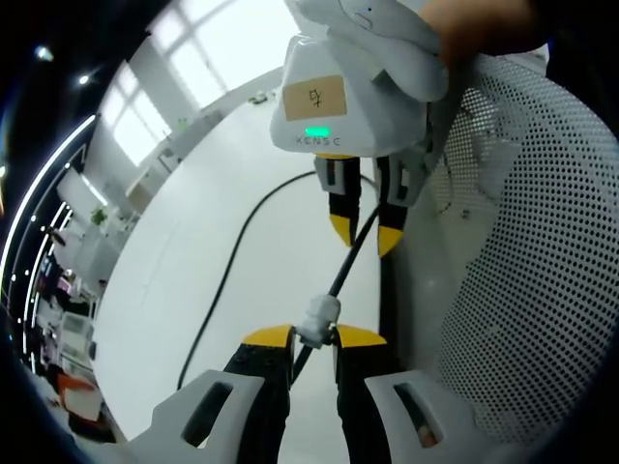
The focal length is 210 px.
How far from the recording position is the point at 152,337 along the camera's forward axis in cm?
30.5

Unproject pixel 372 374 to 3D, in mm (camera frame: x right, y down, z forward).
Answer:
(23, 54, 63)

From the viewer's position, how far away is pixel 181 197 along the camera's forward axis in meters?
0.669

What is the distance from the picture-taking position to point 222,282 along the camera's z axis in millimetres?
321

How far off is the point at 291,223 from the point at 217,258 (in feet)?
0.542

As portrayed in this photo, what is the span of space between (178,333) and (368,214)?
1.307 ft

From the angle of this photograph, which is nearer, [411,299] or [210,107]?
[411,299]

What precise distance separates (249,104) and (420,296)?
182.4 cm

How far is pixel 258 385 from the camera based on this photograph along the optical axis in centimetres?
5.4

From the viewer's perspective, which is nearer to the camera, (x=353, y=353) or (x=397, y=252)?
(x=353, y=353)

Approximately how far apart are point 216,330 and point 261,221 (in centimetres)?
21.2

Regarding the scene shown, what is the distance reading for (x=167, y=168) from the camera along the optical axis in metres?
2.628

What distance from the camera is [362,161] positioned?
377 millimetres

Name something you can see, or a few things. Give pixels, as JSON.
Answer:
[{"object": "white cable gland", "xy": [318, 324]}]

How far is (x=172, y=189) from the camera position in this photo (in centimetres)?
80.7

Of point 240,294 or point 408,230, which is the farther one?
point 240,294

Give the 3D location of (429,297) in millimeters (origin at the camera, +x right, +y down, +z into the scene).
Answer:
(134, 72, 199)

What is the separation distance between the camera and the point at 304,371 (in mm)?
195
